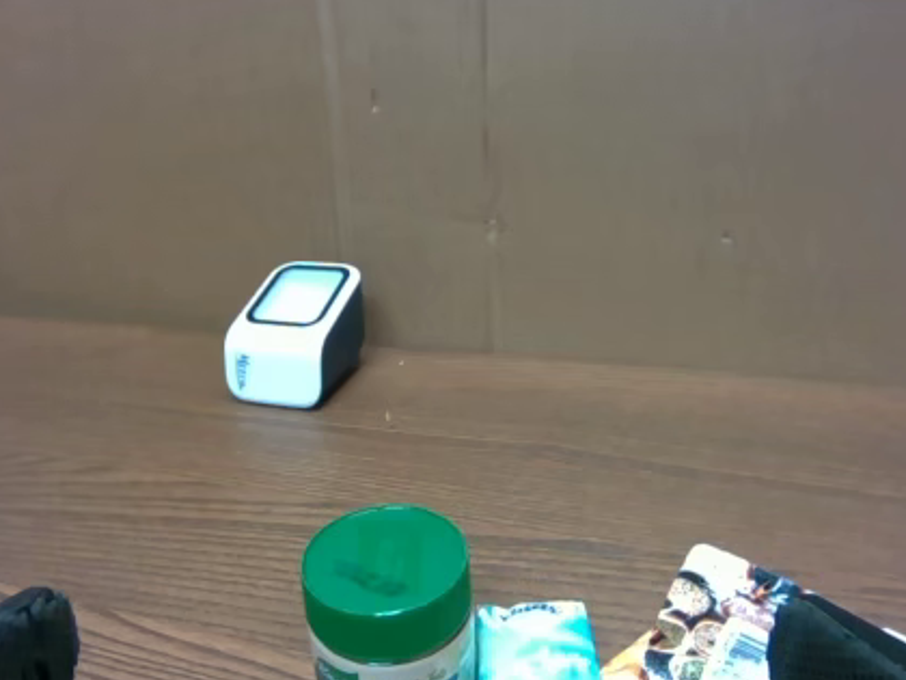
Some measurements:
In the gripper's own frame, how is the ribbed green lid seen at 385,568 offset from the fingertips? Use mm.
Left: 21 mm, down: 106 mm, forward: 136 mm.
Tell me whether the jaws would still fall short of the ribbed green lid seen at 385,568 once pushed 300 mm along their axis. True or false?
False.
